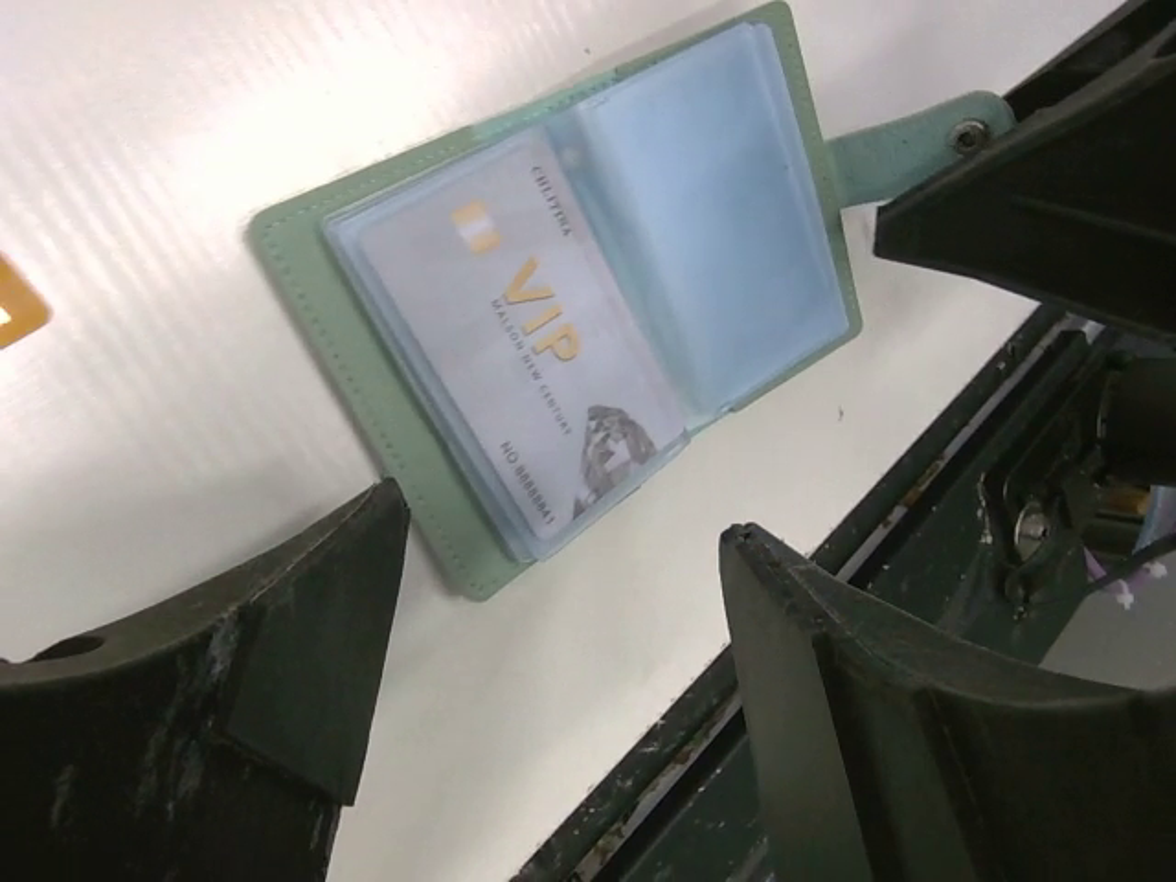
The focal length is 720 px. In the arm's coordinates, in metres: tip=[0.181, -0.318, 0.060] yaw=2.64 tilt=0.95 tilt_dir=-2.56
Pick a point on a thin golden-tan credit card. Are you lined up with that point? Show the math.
Thin golden-tan credit card: pixel (22, 311)
Spot straight below the gripper: (486, 515)
Error right in the image ≈ -0.091 m
Error up in the image ≈ 0.046 m
Image right, in the arm's axes = (cos(yaw), sin(yaw)) = (cos(2.64), sin(2.64)) = (-0.877, 0.481)
Image up, in the arm's axes = (-sin(yaw), cos(yaw)) = (-0.481, -0.877)
Move = error right × image right + error up × image up = -0.091 × (-0.877, 0.481) + 0.046 × (-0.481, -0.877) = (0.058, -0.084) m
Goal = tip + move = (0.181, -0.318) + (0.058, -0.084) = (0.239, -0.402) m
Length of the move = √(0.058² + (-0.084)²) = 0.102 m
Lined up (within 0.02 m)? 0.102 ≥ 0.02, so no
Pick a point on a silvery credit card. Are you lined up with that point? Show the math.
Silvery credit card: pixel (484, 256)
Spot straight below the gripper: (486, 515)
Error right in the image ≈ -0.001 m
Error up in the image ≈ 0.063 m
Image right, in the arm's axes = (cos(yaw), sin(yaw)) = (cos(2.64), sin(2.64)) = (-0.877, 0.481)
Image up, in the arm's axes = (-sin(yaw), cos(yaw)) = (-0.481, -0.877)
Move = error right × image right + error up × image up = -0.001 × (-0.877, 0.481) + 0.063 × (-0.481, -0.877) = (-0.029, -0.056) m
Goal = tip + move = (0.181, -0.318) + (-0.029, -0.056) = (0.152, -0.374) m
Length of the move = √((-0.029)² + (-0.056)²) = 0.063 m
Lined up (within 0.02 m)? 0.063 ≥ 0.02, so no
